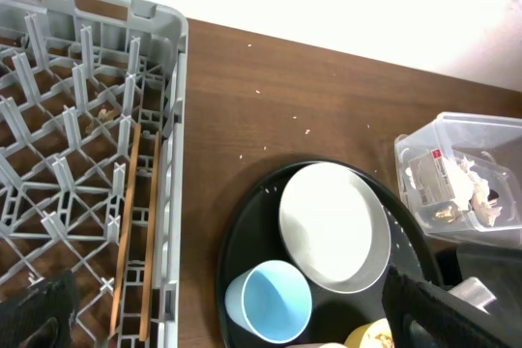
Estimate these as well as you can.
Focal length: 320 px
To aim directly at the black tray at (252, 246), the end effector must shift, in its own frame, down.
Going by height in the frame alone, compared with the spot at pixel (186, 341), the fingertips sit higher.
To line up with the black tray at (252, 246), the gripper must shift right.
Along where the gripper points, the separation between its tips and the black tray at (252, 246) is 259mm.
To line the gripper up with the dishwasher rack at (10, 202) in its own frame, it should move 232mm to the left and 97mm down.
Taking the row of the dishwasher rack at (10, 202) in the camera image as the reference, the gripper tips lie below it.
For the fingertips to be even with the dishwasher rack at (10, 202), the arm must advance 207mm.
